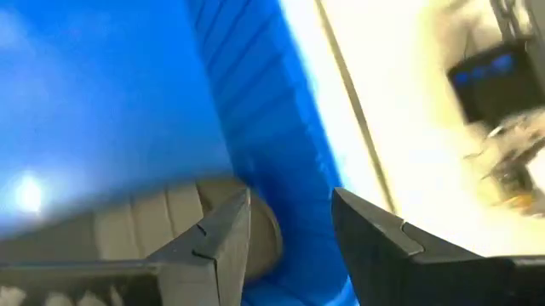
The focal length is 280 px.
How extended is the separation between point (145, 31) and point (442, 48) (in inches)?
95.80

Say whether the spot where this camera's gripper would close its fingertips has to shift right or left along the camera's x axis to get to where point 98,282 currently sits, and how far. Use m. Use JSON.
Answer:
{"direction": "left", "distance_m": 0.032}

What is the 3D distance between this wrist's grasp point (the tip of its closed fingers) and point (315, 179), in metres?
0.129

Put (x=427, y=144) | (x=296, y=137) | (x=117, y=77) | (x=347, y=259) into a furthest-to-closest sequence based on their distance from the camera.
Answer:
(x=427, y=144), (x=117, y=77), (x=296, y=137), (x=347, y=259)

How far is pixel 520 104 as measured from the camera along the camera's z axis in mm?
1848

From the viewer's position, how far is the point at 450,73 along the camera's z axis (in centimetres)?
213.7

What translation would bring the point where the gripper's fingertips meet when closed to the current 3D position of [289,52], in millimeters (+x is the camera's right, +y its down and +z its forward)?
(5, -100, 118)

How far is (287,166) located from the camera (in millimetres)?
267

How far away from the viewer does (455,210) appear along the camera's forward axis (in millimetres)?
1927

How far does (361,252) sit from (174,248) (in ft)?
0.174

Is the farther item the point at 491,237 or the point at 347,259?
the point at 491,237

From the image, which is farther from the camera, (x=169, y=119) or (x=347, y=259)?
(x=169, y=119)

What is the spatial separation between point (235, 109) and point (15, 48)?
24.1 centimetres

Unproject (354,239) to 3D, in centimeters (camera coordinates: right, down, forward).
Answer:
(2.6, 2.7, 8.6)

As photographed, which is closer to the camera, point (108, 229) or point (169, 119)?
point (108, 229)

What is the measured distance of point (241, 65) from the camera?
298mm

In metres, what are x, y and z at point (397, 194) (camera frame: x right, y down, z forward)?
(0.778, 0.261, 1.703)

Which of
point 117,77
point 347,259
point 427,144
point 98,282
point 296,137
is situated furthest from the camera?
point 427,144

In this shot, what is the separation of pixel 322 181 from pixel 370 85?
169.4 cm

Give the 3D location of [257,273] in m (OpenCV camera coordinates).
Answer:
(-0.012, 0.113, 0.257)

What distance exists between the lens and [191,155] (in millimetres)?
347

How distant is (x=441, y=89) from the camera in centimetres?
207.7

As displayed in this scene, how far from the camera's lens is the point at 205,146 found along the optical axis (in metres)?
0.360

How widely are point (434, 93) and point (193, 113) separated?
2.148m

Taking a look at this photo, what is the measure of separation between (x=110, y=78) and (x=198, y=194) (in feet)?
0.618

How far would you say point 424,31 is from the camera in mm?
2093

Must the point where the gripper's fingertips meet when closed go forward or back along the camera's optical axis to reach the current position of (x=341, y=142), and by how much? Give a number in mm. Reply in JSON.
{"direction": "forward", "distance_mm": 113}
